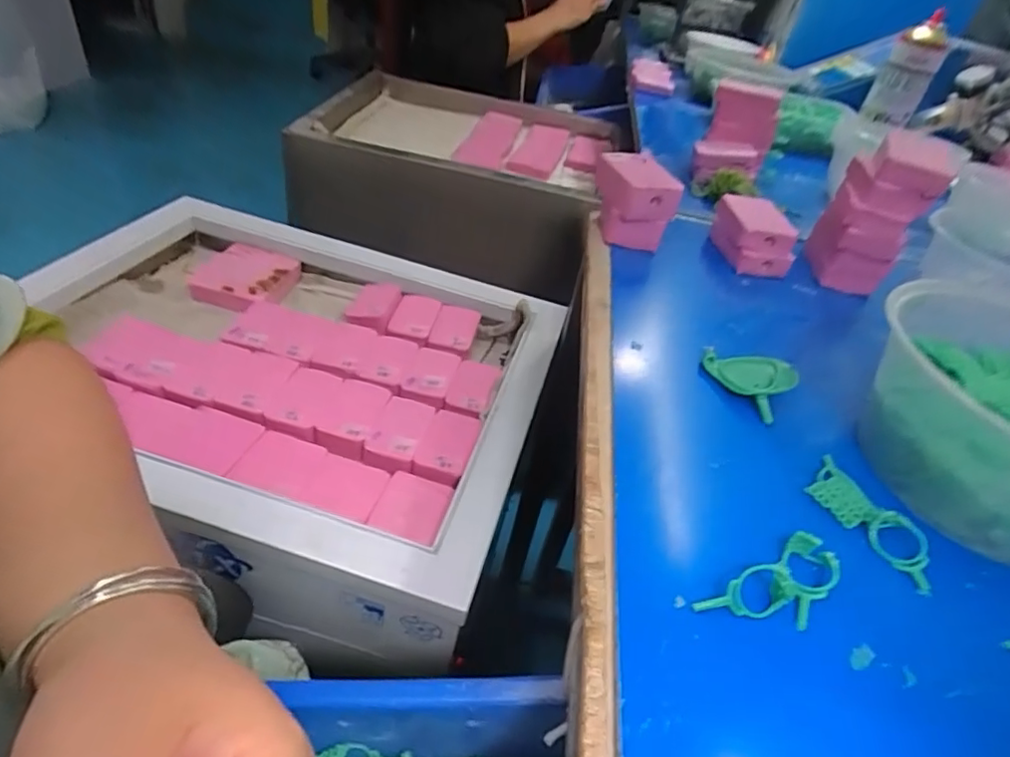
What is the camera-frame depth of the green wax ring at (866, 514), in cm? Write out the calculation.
Opposite edges: (808, 485), (930, 590)
Real span across the view ≈ 7.9 cm
Span in pixels = √((930 - 808)² + (590 - 485)²) = 161 px
Focal length ≈ 580 px
Distance from the camera = focal length · real span / span in pixels = 580 · 7.9 / 161 = 28.5 cm
